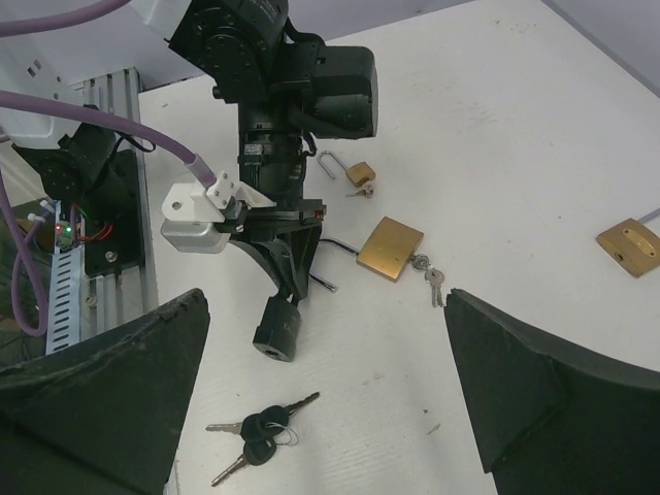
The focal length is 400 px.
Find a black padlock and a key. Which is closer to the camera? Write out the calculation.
Black padlock: at (275, 335), depth ≈ 36.0 cm
Key: at (434, 275), depth ≈ 43.5 cm
Depths: 36.0 < 43.5
Answer: black padlock
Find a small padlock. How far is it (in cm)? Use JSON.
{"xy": [361, 172], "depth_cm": 50.4}
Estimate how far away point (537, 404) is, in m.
0.084
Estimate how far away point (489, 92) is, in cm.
58.1
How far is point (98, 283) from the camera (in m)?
0.474
